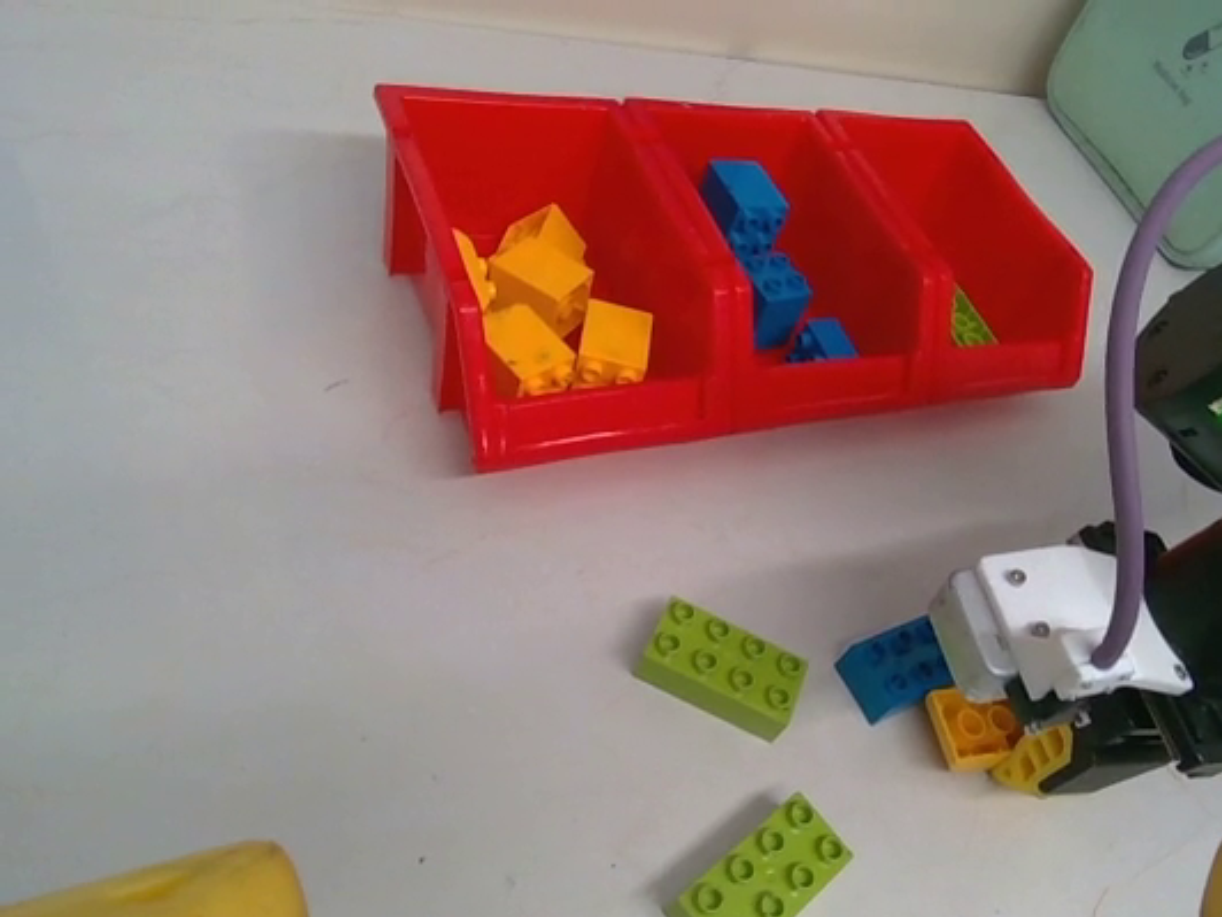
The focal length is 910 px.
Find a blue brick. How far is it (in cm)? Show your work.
Location: (896, 667)
Opposite edges: (879, 636), (910, 707)
Size in pixels = sqrt((910 - 879)**2 + (707 - 636)**2) = 77 px
Actual size ~ 3.3 cm
Depth = focal length * actual size / size in pixels = 910 * 3.3 / 77 = 39.0 cm
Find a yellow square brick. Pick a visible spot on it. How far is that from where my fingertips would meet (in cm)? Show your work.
Where the fingertips would meet: pixel (751, 886), depth ~ 9.4 cm
Yellow square brick: pixel (614, 332), depth ~ 42.2 cm
Ahead = object depth - fingertip depth = 42.2 - 9.4 = 32.8 cm
Right of the fingertips ~ -5.8 cm
Down from the fingertips ~ -13.7 cm
Total distance = sqrt(ahead**2 + right**2 + down**2) = sqrt(32.8**2 + (-5.8)**2 + (-13.7)**2) = 36.0 cm
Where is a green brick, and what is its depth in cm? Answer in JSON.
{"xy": [772, 874], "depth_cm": 31.6}
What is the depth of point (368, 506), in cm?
36.9
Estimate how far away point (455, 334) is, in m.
0.356
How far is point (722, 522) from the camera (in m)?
0.424
